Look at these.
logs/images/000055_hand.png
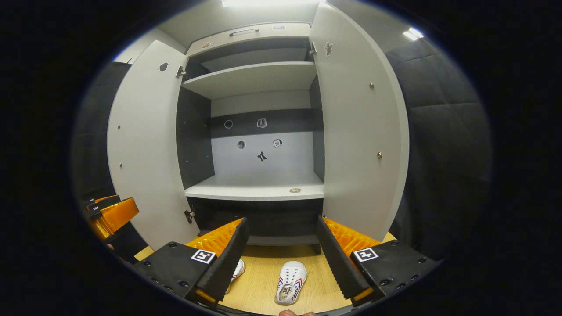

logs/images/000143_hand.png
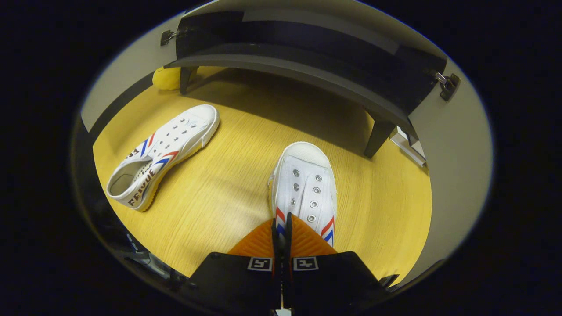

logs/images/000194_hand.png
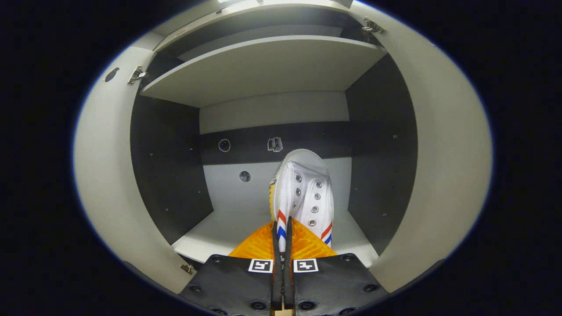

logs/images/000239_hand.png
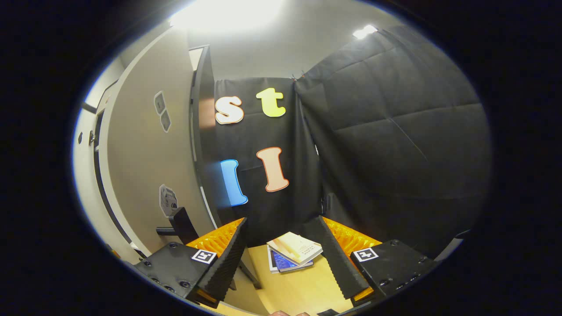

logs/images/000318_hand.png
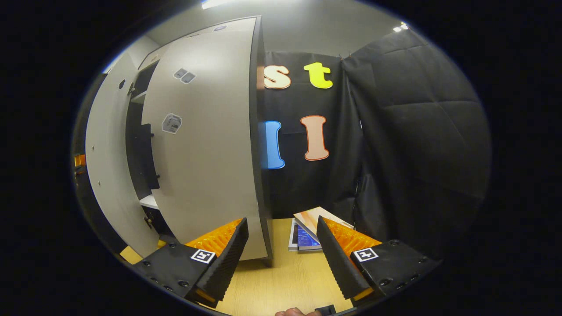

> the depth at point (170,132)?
About 20.1cm.
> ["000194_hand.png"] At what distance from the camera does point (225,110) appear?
The camera is 38.4cm from point (225,110).
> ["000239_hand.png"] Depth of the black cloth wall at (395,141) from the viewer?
Its depth is about 41.2cm.
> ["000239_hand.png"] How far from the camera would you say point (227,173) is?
Close to 67.1cm.
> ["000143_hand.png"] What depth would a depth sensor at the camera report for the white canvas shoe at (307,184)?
15.5cm.
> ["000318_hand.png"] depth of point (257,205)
I'd estimate 28.0cm.
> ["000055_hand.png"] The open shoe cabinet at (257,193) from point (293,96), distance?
Around 50.1cm.
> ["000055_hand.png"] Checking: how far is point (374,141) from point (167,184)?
48.4cm
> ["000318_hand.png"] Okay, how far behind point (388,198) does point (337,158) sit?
Depth difference is 26.4cm.
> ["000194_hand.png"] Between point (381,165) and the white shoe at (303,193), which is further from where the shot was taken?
Point (381,165) lies farther out.
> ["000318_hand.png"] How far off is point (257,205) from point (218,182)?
approx 9.9cm
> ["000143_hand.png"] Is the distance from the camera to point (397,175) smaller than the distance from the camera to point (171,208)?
No
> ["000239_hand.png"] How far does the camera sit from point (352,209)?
The depth is 73.2cm.
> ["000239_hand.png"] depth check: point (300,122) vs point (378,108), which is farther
Point (300,122) is more distant.
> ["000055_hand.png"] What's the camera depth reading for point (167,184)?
Approximately 30.0cm.
